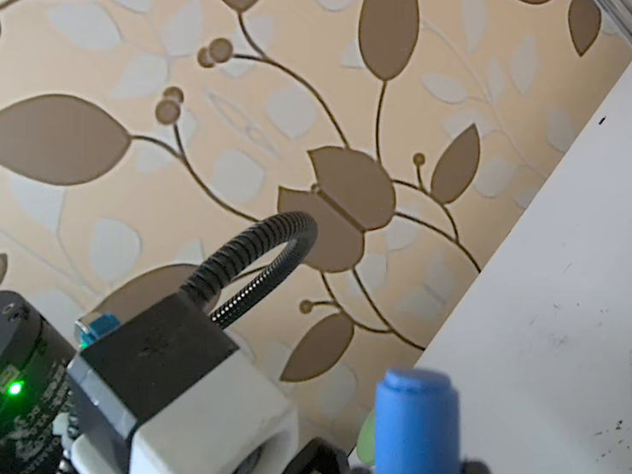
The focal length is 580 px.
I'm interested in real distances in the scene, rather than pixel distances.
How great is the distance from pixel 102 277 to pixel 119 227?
0.186ft

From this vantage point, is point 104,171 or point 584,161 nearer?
point 584,161

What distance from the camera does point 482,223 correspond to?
0.789m

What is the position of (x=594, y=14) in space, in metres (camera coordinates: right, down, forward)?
(0.412, -0.307, 0.759)

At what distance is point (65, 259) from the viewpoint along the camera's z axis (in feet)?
2.350

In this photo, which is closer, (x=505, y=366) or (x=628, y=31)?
(x=505, y=366)

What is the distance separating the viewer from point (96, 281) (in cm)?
72.6

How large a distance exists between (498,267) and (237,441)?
0.604 meters

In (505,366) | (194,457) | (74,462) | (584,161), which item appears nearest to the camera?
(194,457)

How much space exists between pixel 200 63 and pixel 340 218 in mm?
247

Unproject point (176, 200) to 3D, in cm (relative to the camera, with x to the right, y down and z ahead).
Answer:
(-15.7, -4.5, 72.2)

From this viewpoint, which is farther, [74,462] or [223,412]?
[74,462]

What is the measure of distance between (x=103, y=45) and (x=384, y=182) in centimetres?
36.4

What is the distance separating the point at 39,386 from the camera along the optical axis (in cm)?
21.6

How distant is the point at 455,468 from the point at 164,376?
3.19 inches

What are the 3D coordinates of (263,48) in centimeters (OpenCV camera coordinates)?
(-5.8, -21.9, 70.3)

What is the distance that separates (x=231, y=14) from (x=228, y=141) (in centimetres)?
14.2

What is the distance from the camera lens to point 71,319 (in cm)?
72.9

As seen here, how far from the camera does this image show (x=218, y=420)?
139mm

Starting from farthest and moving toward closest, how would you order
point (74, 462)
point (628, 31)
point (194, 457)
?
point (628, 31), point (74, 462), point (194, 457)

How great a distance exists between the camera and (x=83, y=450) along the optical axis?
0.536ft

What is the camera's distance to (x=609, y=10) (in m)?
0.749

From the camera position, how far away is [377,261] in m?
0.774
